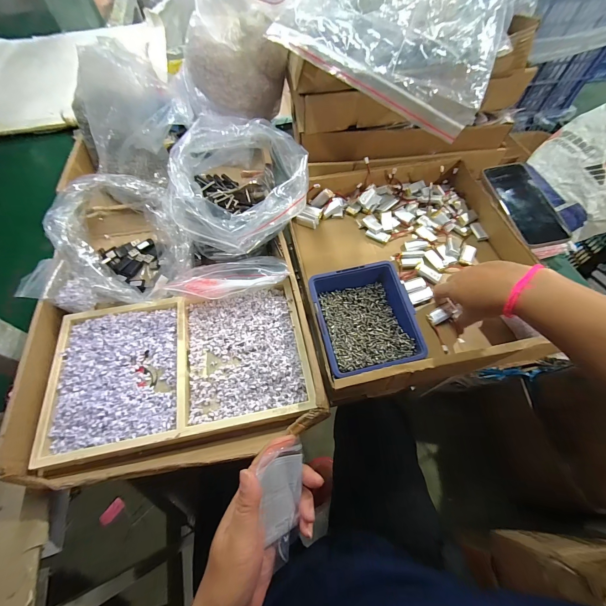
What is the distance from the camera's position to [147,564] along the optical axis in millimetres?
570

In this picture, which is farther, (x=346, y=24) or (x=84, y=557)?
(x=84, y=557)

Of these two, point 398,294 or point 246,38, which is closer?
point 398,294

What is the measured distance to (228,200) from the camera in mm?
510

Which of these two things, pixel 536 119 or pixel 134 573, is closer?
pixel 134 573

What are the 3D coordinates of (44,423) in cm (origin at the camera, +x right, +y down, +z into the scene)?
(-30.5, 14.4, 32.6)

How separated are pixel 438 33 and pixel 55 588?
1.570m

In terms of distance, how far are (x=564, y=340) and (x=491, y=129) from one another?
436 millimetres

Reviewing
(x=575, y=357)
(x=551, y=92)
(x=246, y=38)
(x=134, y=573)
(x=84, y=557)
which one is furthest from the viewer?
(x=551, y=92)

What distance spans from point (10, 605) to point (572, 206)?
4.759 feet

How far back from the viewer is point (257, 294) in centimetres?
42.0

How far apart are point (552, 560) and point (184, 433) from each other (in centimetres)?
62.6

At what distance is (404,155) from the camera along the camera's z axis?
0.548 m

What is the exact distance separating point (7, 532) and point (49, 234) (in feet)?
1.111

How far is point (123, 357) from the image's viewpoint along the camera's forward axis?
1.241 ft

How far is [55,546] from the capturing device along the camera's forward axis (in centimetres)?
31.9

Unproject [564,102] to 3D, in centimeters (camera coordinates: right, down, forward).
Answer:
(117.0, -89.4, 130.8)

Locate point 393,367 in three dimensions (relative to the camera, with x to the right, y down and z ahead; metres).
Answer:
(0.106, 0.077, 0.331)

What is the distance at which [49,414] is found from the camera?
331 mm

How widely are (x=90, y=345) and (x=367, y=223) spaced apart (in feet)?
1.519

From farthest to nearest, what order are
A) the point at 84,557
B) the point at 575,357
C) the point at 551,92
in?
the point at 551,92 > the point at 84,557 > the point at 575,357

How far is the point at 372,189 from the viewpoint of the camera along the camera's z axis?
524mm

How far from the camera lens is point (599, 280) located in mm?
1052
